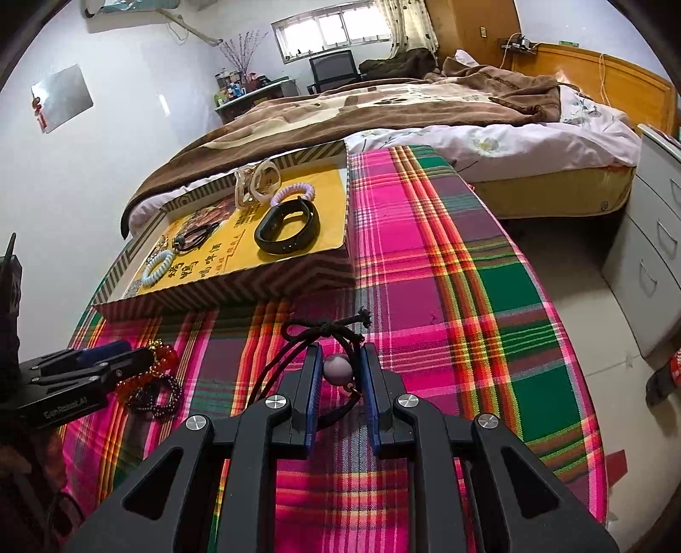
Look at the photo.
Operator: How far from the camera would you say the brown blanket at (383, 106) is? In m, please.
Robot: 0.759 meters.
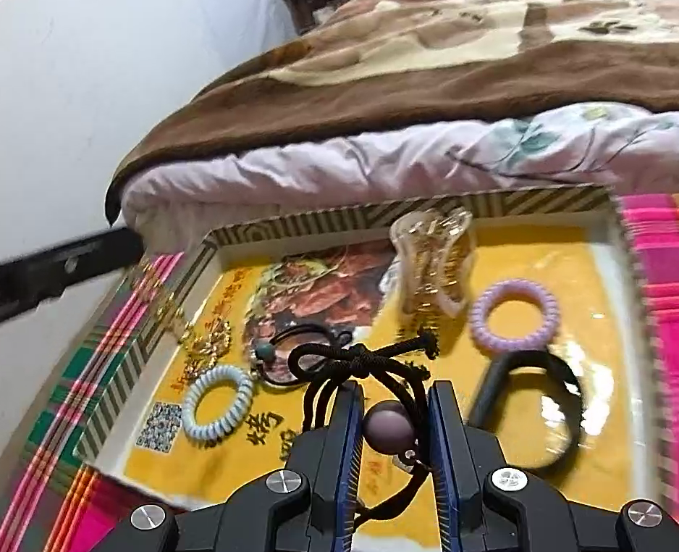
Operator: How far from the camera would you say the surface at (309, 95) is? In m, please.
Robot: 0.811 meters.
